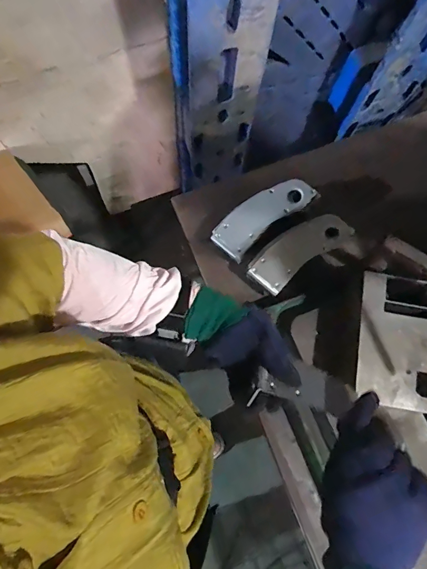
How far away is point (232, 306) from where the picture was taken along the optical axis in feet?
1.498

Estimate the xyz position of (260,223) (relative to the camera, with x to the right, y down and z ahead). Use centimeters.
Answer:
(7.9, -10.2, 62.8)

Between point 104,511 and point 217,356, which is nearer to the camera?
point 104,511

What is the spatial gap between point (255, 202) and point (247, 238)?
62 millimetres

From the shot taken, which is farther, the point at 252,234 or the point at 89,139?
the point at 89,139

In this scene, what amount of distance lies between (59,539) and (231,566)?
127.7cm

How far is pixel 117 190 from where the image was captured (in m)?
1.222

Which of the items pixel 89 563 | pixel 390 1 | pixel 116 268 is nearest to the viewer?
pixel 89 563

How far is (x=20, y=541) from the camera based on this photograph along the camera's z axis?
0.192m

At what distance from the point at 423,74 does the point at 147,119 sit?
657mm

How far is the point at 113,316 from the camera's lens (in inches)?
16.71

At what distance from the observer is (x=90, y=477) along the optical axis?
0.735ft

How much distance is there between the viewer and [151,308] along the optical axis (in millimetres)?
415

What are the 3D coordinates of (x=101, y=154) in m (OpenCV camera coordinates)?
(-0.298, -0.348, 1.005)

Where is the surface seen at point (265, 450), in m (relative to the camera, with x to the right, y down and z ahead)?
(0.177, 0.559, 1.273)

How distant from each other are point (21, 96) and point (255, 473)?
4.128 feet

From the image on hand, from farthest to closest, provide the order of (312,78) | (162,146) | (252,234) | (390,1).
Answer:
(162,146)
(312,78)
(390,1)
(252,234)

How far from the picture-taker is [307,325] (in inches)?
23.71

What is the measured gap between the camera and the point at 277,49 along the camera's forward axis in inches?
32.52

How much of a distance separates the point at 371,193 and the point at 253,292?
0.332 meters

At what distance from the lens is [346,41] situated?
86.0 cm

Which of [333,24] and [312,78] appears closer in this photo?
[333,24]

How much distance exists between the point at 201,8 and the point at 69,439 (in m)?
0.594
